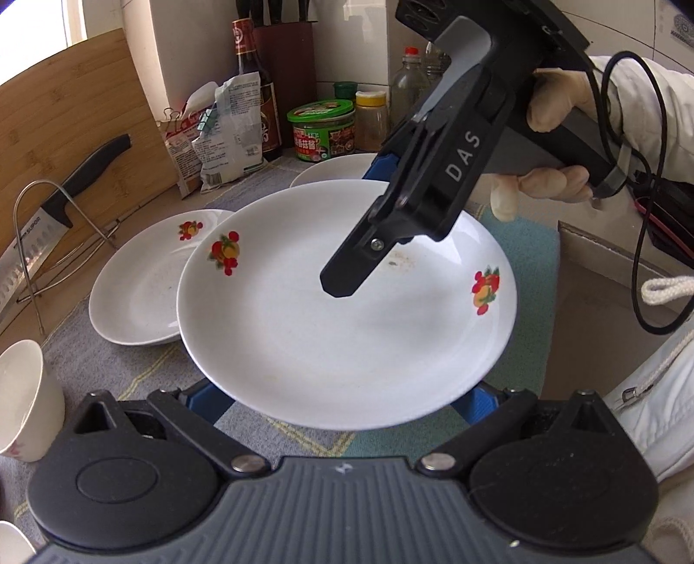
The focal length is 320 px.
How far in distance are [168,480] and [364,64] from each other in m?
0.593

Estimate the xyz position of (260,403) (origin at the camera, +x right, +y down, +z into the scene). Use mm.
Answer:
(-30, 40, 106)

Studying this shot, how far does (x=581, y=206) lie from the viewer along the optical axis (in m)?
0.378

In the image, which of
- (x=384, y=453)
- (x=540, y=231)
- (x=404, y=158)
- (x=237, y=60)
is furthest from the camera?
(x=237, y=60)

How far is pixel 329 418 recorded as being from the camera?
0.105m

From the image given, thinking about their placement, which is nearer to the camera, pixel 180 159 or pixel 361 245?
pixel 361 245

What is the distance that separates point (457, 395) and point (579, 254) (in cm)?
38.8

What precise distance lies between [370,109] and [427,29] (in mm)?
329

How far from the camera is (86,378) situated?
8.36 inches

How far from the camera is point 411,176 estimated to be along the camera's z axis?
4.24 inches

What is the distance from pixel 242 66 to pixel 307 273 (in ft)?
1.312

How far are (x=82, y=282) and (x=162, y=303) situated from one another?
6.44 inches

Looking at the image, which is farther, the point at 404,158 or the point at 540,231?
the point at 540,231

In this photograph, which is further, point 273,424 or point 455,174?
point 273,424

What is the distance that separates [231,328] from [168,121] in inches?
15.78

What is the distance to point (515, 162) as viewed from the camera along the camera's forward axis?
15.7cm

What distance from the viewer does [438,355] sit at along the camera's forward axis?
14.3 centimetres

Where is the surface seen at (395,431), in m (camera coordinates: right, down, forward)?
(0.031, 0.089, 0.188)

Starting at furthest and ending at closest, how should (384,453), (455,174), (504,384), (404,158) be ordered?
(504,384) > (384,453) > (404,158) > (455,174)

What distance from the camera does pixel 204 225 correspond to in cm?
32.8

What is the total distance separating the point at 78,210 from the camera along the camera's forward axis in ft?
0.847

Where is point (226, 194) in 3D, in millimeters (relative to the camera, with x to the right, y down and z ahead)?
(-167, -133, 417)

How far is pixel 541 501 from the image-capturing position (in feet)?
0.135
